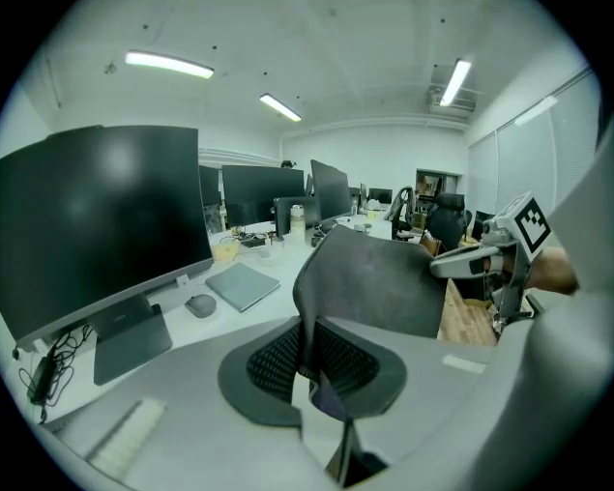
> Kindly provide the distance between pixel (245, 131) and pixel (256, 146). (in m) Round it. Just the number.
0.5
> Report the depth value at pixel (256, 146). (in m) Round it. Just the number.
3.2
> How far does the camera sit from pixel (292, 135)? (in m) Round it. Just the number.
3.7
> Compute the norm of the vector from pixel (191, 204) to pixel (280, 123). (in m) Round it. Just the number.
4.6
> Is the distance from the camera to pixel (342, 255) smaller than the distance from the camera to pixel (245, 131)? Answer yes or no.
yes
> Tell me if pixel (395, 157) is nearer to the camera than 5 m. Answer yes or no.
yes
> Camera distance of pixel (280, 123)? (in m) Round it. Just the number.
3.4
